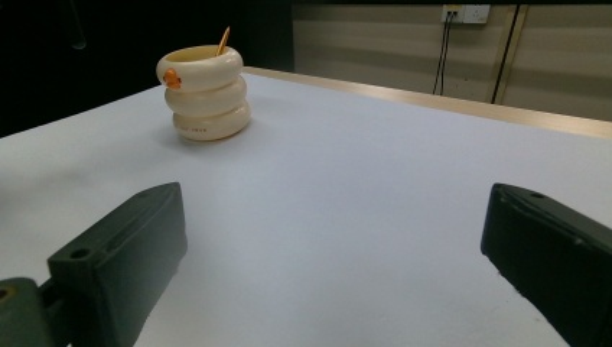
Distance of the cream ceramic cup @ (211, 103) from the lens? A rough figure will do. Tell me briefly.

37 cm from the camera.

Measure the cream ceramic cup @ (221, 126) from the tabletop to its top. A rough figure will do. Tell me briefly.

It's 3 cm tall.

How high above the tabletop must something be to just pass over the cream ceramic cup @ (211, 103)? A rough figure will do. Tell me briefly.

It reaches 6 cm.

